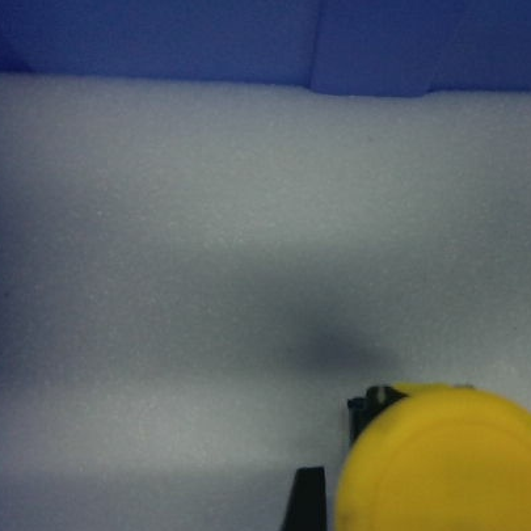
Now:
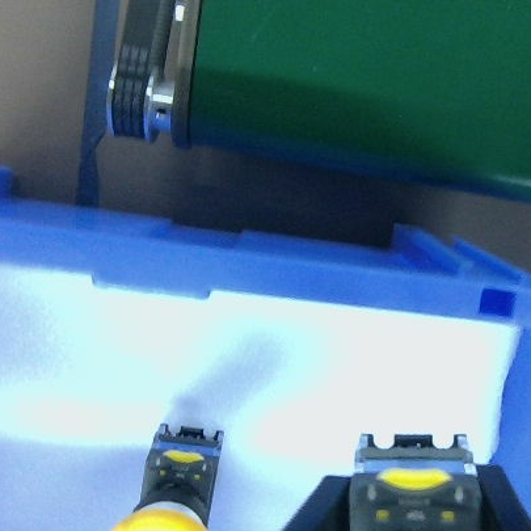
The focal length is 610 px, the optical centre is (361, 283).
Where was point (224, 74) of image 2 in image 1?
out of view
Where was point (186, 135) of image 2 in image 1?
out of view
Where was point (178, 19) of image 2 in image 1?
out of view
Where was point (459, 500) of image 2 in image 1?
moved
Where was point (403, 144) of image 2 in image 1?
out of view
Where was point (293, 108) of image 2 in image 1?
out of view
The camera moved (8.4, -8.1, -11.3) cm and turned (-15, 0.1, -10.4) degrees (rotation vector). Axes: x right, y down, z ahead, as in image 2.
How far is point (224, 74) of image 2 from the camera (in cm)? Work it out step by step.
Match in image 1: out of view, so can't triangulate
Estimated depth ≈ 21.4 cm
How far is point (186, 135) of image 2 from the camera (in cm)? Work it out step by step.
Match in image 1: out of view, so can't triangulate
Estimated depth ≈ 22.1 cm
